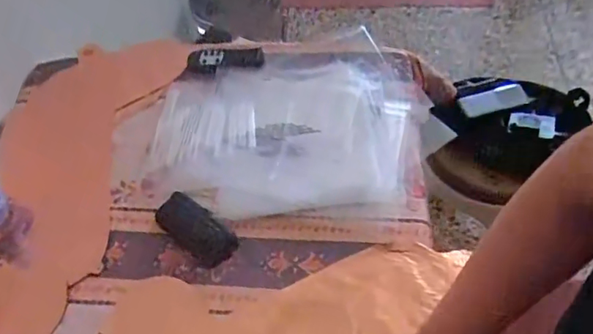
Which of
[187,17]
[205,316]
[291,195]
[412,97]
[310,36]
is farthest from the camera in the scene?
[310,36]

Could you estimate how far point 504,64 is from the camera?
5.309 feet

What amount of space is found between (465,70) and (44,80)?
4.156ft

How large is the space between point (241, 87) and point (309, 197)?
20.3 centimetres

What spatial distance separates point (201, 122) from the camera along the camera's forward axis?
0.704 metres

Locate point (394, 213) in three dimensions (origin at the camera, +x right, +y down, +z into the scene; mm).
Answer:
(114, 54, 613)

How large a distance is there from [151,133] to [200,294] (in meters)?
0.237

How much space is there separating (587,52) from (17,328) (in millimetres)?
1628

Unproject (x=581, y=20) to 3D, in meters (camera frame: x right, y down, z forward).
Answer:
(0.901, -0.464, 1.655)

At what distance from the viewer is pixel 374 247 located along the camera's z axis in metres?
0.594

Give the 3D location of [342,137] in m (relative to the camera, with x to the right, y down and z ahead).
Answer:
(0.059, -0.038, 0.670)

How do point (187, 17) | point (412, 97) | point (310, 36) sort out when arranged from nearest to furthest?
point (412, 97)
point (187, 17)
point (310, 36)

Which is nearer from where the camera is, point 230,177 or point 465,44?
point 230,177

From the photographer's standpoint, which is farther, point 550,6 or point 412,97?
point 550,6

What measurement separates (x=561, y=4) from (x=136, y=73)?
1.422 meters

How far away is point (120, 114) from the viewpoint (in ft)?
2.422

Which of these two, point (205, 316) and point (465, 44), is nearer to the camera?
point (205, 316)

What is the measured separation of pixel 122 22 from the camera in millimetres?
1670

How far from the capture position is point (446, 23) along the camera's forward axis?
5.500ft

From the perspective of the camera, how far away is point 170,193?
0.650 m

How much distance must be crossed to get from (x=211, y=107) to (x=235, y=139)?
2.65 inches

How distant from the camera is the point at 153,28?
1.632m

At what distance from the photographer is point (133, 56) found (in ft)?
2.600
